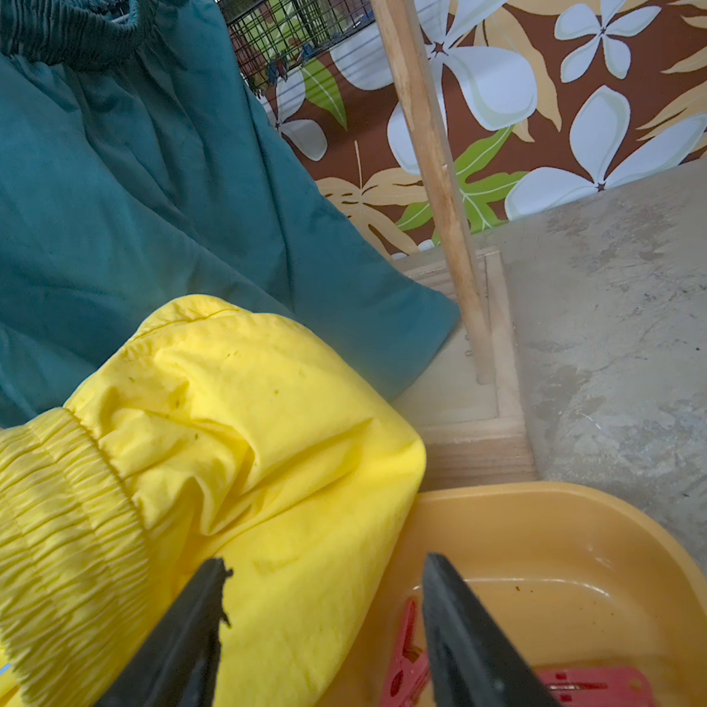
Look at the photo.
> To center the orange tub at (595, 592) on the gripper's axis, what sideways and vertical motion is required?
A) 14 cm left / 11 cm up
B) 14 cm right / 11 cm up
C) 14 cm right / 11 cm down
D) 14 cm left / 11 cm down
C
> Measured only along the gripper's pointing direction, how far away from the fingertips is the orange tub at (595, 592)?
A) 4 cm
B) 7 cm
B
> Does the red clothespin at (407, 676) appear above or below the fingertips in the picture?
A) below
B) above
A
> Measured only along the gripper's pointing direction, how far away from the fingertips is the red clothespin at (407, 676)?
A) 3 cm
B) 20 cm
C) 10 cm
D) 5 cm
D
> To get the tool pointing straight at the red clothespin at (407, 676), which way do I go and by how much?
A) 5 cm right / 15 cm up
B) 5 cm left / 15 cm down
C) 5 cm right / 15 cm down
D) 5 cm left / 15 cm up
C
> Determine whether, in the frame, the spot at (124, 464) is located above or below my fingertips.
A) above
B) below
A
